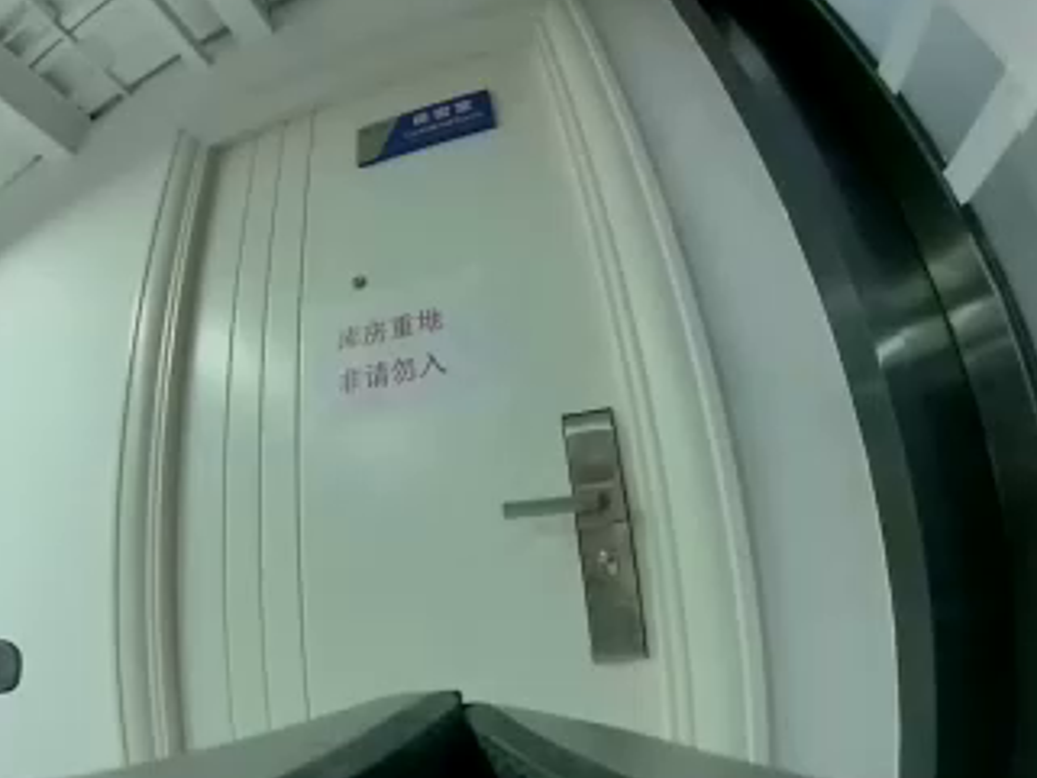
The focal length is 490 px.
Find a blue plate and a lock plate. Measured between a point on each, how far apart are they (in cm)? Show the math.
Blue plate: at (421, 127), depth ≈ 86.2 cm
Lock plate: at (599, 534), depth ≈ 62.3 cm
Gap in the image plane ≈ 80.9 cm
Depth gap = 86.2 - 62.3 = 23.9 cm
Straight-line distance = sqrt(gap in the image plane^2 + depth gap^2) = sqrt(80.9^2 + 23.9^2) = 84.4 cm
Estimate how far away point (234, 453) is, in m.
0.823
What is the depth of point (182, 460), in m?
0.856
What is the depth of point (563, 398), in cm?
68.2
